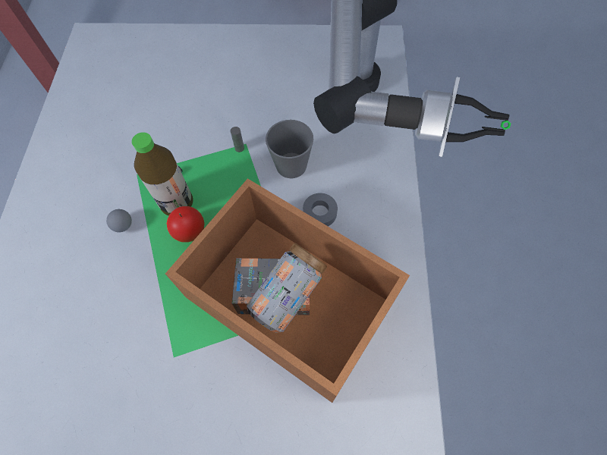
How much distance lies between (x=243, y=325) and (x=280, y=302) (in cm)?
6.2

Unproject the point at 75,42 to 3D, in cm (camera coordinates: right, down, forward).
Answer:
(-54.1, -43.8, 103.0)

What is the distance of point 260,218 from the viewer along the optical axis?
79.7cm

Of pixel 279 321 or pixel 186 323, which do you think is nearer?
pixel 279 321

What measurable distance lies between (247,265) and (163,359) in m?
0.20

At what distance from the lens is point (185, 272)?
67.3cm

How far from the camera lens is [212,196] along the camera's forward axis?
2.748ft

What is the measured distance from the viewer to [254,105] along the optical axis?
936 mm

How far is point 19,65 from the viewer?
1.95 metres

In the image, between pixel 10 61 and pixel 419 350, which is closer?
pixel 419 350

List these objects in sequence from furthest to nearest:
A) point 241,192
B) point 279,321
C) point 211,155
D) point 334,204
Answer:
point 211,155 → point 334,204 → point 241,192 → point 279,321

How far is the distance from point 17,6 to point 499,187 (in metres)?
1.85

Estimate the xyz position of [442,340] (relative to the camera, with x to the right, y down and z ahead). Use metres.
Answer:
(0.445, 0.360, 1.388)

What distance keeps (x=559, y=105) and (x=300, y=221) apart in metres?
1.62

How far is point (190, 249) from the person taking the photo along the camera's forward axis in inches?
25.94

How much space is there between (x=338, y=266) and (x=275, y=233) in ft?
0.44

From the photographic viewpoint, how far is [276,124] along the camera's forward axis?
804 mm

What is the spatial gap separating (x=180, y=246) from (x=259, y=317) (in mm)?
249

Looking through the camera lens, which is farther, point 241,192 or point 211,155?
point 211,155

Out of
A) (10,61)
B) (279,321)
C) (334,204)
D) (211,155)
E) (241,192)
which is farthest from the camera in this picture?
(10,61)

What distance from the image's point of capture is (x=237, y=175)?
858 millimetres

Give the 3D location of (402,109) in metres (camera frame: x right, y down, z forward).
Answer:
(0.155, -0.185, 0.682)

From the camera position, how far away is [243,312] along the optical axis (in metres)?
0.72
